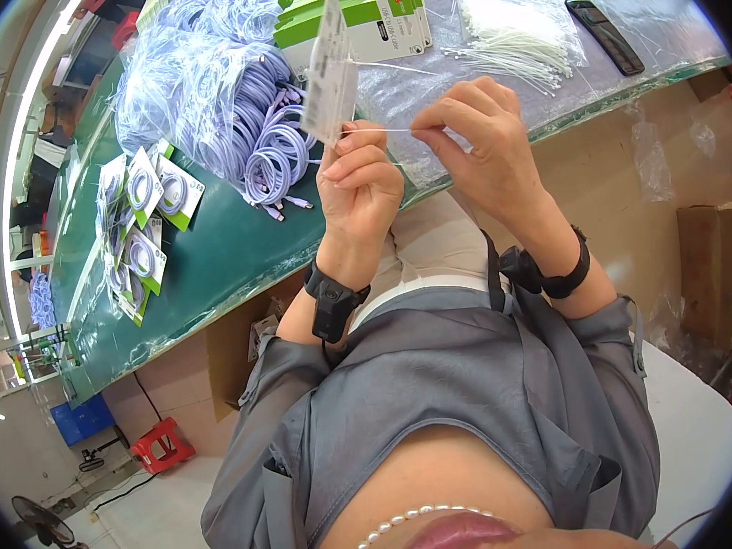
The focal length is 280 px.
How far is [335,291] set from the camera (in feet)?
0.833

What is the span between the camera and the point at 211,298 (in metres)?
0.474

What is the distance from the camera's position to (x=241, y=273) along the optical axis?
44.7 cm

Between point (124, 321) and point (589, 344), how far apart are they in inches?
40.07

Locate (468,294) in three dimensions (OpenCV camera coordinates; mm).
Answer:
(148, 30, 389)

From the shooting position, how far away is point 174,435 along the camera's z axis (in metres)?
1.705

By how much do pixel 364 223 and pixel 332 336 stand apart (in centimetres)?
11.9

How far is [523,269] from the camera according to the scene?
269 millimetres

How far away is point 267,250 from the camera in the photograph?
421mm

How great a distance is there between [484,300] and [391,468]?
0.284 m

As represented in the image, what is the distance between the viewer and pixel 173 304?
51.2cm

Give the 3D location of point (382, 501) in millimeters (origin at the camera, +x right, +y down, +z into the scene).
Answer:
(13, 155, 146)

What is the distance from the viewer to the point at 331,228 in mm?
267

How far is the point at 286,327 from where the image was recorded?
1.143ft

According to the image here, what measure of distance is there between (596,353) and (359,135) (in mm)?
308

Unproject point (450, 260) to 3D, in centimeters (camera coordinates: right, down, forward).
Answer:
(14.1, -2.3, 45.9)
